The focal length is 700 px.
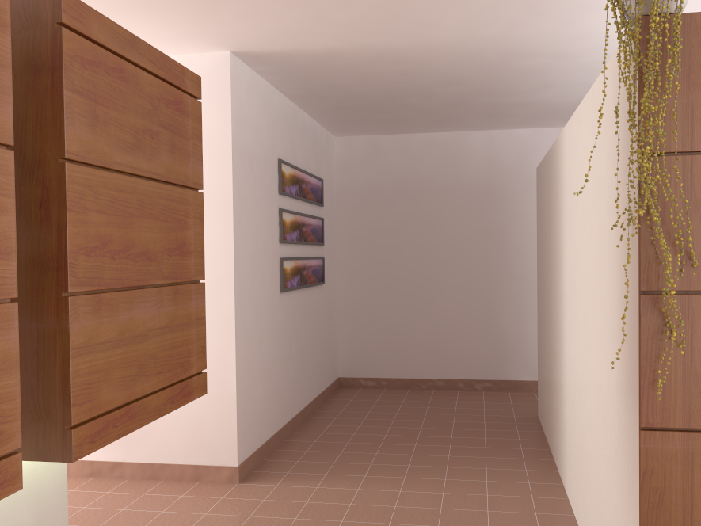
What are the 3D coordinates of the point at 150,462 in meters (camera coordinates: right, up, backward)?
(-1.19, -1.19, -4.18)

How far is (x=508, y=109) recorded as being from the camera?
5.78 m

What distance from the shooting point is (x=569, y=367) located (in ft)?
12.0

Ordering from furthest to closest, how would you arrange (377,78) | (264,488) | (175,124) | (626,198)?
(377,78) > (264,488) > (175,124) > (626,198)

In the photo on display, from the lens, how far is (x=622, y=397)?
2.30 meters

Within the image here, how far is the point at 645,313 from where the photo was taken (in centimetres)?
204

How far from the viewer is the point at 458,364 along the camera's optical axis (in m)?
6.81

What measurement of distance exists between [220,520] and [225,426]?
2.24 ft

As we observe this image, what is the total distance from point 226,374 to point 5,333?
2583 mm

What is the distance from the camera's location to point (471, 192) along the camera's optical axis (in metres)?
6.77

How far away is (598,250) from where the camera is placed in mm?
2752

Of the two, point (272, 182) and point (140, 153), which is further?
point (272, 182)

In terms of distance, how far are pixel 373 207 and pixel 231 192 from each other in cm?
302

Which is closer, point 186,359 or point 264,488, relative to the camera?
point 186,359

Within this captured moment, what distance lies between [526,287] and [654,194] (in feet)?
15.7

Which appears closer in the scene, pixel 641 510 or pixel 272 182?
pixel 641 510

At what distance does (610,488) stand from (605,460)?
0.12 meters

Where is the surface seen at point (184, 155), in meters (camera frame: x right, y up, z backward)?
(-0.59, 0.38, -2.50)

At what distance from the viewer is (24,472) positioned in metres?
2.17

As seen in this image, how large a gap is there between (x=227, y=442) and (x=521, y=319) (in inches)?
140

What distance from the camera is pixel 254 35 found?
12.3ft

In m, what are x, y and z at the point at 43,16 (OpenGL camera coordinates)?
(-0.77, 0.62, -1.79)

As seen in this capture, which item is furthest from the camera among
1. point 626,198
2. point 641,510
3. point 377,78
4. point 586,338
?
point 377,78
